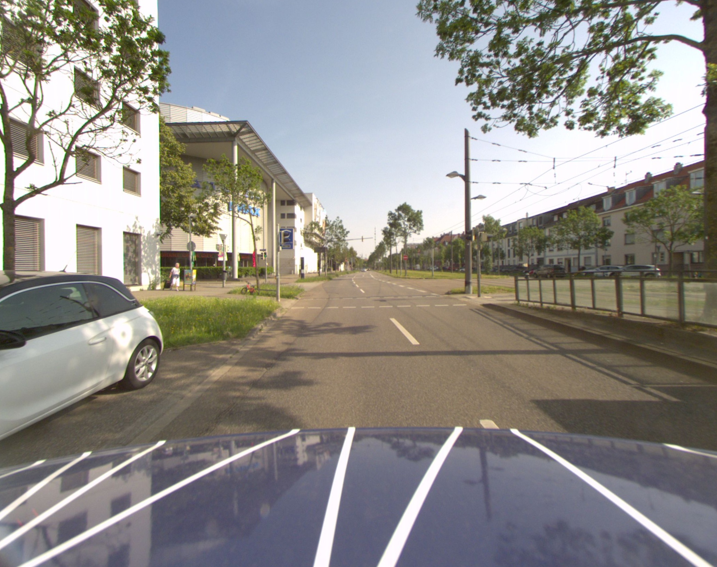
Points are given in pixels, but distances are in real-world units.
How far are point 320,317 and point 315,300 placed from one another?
593 centimetres

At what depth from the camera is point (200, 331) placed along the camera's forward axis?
23.7ft

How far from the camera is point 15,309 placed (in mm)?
2635

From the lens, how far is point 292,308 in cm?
1358

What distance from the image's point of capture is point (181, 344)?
6386mm

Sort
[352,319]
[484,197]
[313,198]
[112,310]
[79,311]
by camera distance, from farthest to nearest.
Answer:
[313,198] → [484,197] → [352,319] → [112,310] → [79,311]

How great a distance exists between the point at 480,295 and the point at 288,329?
36.3 feet

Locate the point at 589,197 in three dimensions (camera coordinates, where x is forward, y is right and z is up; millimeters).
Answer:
(59650, 43320, 16229)

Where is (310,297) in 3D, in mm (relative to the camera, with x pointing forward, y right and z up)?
(18831, -2887, -804)

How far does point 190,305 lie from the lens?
1046 centimetres

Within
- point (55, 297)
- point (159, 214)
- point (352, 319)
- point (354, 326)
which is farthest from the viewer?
point (159, 214)

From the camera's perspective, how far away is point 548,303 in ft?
29.2

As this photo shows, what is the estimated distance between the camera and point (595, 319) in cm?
717

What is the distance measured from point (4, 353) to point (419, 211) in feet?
140

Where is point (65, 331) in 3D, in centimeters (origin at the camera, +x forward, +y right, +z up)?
(304, -285, -46)

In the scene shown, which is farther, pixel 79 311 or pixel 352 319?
pixel 352 319

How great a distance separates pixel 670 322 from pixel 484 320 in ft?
13.7

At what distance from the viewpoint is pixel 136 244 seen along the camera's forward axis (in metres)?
17.5

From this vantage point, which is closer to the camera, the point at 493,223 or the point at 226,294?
the point at 226,294

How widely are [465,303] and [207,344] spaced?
33.9ft

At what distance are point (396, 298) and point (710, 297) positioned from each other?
462 inches

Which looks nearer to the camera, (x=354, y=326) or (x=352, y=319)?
(x=354, y=326)

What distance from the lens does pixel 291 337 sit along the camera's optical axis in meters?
7.65
